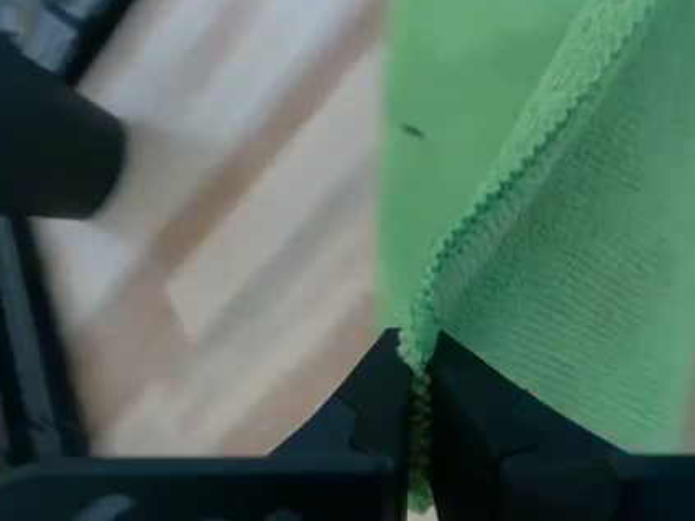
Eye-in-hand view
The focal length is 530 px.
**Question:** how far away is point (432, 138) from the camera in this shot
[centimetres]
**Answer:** 23.4 centimeters.

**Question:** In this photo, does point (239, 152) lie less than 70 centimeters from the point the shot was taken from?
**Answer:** Yes.

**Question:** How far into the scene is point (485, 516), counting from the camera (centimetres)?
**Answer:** 6.2 centimeters.

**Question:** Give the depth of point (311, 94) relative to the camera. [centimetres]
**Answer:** 28.8 centimeters.

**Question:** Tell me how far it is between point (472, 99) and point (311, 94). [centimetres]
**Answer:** 9.7 centimeters.

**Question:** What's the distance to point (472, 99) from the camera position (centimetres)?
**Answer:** 22.8 centimeters.

